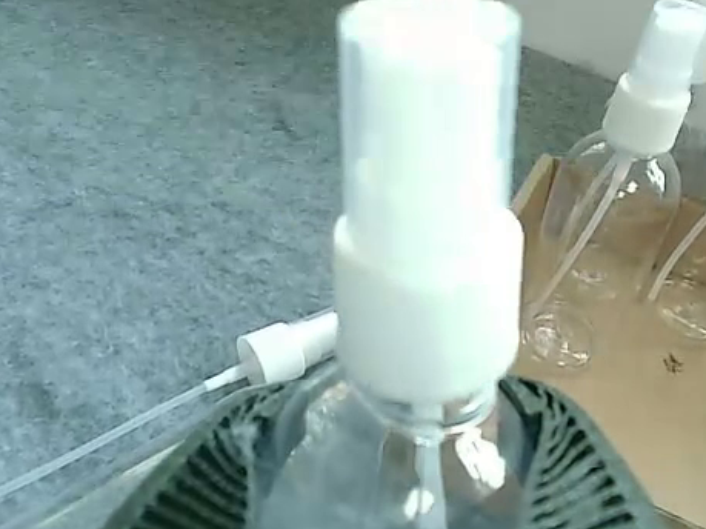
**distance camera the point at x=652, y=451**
It's roughly 24.5 centimetres from the lens.

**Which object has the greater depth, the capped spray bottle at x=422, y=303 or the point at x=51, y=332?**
The point at x=51, y=332, it's more distant.

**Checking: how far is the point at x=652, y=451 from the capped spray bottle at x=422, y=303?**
About 19.9 centimetres, straight-line.

